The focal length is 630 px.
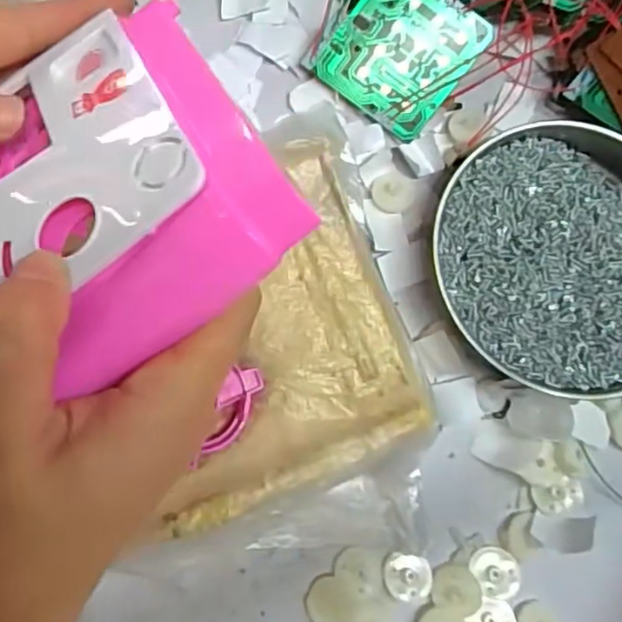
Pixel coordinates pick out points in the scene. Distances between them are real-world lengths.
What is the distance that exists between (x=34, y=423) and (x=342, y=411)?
6.66 inches

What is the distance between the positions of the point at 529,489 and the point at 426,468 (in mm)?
53

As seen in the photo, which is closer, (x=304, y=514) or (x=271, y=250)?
(x=271, y=250)

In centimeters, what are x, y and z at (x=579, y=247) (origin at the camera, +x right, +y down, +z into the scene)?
(13.5, -3.4, 34.1)

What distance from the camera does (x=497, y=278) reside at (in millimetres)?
335

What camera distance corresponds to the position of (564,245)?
0.340m

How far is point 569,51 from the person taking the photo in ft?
1.148

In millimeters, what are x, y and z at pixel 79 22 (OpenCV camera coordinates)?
(-88, -110, 222)

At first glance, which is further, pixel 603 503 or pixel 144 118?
pixel 603 503

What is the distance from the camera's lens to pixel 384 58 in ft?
1.095

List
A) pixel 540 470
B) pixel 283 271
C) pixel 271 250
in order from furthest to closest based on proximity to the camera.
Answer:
pixel 540 470 → pixel 283 271 → pixel 271 250

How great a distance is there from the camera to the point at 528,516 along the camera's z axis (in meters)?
0.340

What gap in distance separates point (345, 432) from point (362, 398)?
0.019m

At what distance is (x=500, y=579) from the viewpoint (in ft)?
1.082

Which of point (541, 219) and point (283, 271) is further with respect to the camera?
point (541, 219)

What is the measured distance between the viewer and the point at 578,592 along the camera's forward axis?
1.128ft

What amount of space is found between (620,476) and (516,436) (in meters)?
0.057

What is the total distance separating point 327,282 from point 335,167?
0.057m

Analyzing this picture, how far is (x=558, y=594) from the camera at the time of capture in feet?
1.126

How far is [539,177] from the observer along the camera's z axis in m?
0.340

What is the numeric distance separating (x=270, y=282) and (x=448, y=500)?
0.140 metres

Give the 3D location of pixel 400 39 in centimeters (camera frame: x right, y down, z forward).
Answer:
(4.7, -14.5, 33.1)

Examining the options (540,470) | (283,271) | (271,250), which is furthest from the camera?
(540,470)
